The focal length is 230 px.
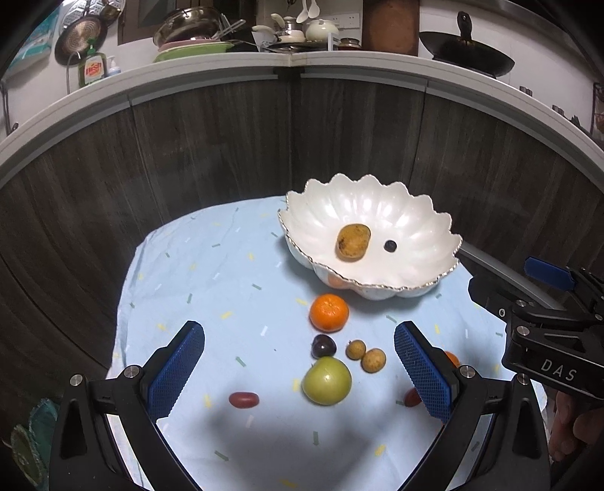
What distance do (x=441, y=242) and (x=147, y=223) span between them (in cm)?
58.6

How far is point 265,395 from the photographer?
0.209 metres

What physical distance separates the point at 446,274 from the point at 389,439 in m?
0.203

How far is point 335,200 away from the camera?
0.426 meters

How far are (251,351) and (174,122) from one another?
1.509 ft

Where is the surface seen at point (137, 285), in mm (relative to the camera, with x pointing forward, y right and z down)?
(301, -255, 46)

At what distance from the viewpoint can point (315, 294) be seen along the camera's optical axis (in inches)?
12.21

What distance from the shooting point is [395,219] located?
0.410 metres

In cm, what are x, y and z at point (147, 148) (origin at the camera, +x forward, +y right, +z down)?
(35.9, -30.8, -21.8)

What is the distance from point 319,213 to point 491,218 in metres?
0.398

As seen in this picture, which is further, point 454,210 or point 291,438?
point 454,210

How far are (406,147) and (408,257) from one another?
27.9 cm

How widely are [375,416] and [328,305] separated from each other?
0.448 feet

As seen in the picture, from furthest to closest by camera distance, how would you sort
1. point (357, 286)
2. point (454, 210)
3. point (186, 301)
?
point (454, 210)
point (186, 301)
point (357, 286)

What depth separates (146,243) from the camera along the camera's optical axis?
378mm

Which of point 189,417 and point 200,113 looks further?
point 200,113

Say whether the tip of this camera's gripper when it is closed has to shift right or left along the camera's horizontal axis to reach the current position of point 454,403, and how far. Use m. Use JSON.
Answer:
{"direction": "right", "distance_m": 0.053}

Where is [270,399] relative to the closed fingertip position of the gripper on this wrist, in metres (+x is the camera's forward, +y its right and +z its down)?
(0.076, -0.029, 0.112)

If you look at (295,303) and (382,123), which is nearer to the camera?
(295,303)

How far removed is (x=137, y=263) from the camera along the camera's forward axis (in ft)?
1.088

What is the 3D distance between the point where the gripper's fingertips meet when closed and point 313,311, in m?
0.135

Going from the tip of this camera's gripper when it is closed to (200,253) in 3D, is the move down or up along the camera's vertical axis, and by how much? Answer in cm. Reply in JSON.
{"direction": "up", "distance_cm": 3.9}

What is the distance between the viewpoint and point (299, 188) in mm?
757

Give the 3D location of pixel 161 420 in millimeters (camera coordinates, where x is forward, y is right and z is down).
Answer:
(170, -148, 176)

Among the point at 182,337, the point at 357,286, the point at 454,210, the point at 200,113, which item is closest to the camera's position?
the point at 182,337

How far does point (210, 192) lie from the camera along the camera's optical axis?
0.543 metres

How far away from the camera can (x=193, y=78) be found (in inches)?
13.59
